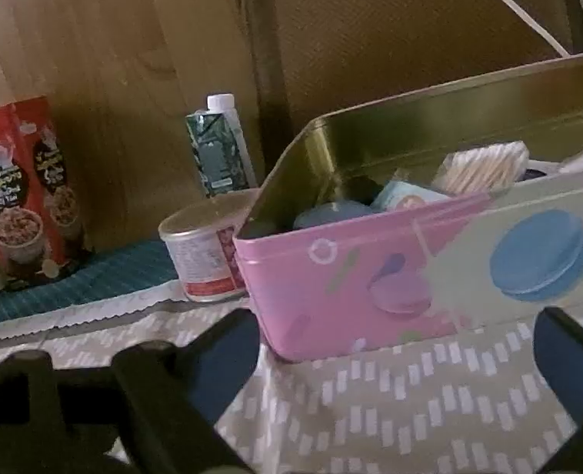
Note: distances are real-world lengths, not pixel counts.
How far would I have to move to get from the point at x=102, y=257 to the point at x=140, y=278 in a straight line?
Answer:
Roughly 12 centimetres.
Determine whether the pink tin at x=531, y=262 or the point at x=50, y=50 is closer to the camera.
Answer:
The pink tin at x=531, y=262, by the look of it.
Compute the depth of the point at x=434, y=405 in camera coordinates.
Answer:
Close to 21 centimetres.
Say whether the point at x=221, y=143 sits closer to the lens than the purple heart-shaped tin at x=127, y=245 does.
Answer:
I'd need a view that shows the purple heart-shaped tin, and this one doesn't.
